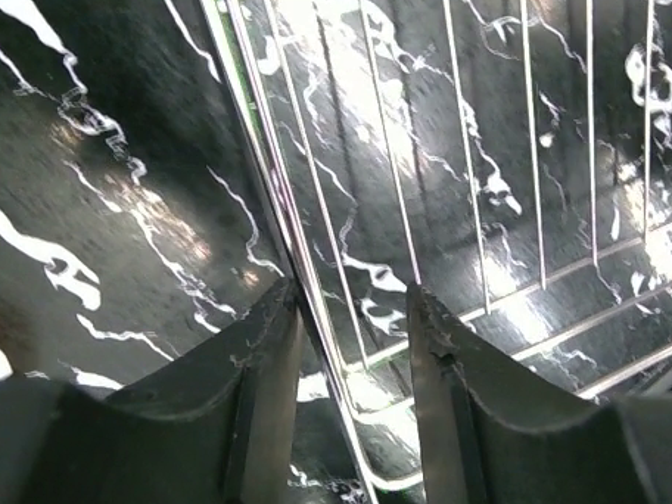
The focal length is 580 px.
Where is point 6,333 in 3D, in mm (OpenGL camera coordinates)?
(-121, -30, -219)

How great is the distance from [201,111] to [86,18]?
0.046 meters

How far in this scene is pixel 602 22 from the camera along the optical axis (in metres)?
0.240

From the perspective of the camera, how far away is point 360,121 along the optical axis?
22.6 cm

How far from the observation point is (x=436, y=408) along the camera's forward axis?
11.2cm

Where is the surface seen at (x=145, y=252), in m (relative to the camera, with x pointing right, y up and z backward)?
(-0.072, 0.000, -0.222)

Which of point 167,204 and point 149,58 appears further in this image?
point 167,204

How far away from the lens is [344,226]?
0.244 meters

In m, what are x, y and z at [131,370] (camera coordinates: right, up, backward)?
(-0.083, -0.048, -0.242)

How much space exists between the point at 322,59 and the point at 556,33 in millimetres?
105

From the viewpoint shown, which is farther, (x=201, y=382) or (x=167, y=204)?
(x=167, y=204)

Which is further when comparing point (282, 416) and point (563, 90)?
point (563, 90)

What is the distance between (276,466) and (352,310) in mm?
151

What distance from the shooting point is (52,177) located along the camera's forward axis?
0.201 metres

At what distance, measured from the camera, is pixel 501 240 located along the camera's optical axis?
27.4 cm

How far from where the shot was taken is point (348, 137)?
22.7 cm

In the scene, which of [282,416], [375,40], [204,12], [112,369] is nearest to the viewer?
[282,416]

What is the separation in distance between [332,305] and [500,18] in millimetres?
141

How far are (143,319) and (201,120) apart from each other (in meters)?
0.083

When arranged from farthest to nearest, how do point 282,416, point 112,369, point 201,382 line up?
point 112,369
point 282,416
point 201,382

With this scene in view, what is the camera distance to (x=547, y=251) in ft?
0.941

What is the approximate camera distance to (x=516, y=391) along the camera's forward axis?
8.0cm

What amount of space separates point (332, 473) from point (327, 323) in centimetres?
9.4
